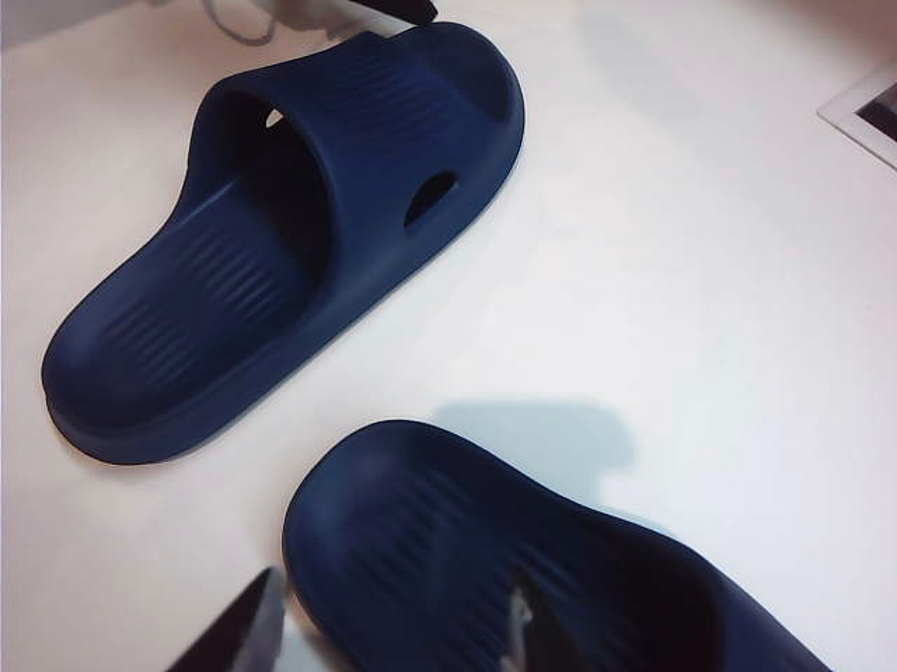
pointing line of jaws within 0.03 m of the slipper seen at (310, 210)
no
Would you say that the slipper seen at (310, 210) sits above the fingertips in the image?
yes
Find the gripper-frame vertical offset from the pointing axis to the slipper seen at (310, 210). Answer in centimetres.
down 3.1
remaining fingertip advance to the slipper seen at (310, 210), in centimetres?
23.6
